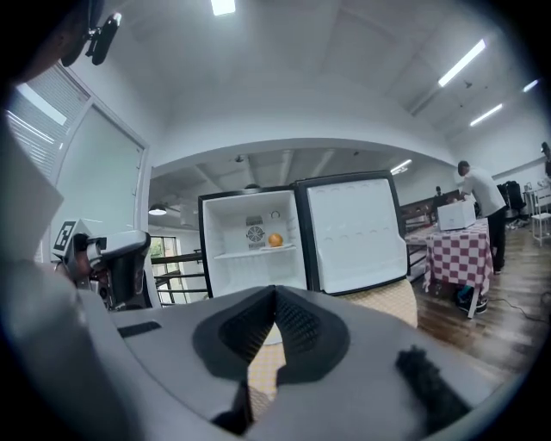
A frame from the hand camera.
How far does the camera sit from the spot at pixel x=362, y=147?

1552 mm

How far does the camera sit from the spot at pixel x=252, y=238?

663 mm

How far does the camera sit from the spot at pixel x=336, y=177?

440 mm

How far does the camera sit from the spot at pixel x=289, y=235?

635 mm

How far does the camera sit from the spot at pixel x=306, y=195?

450 mm

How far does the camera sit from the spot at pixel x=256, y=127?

1397 mm

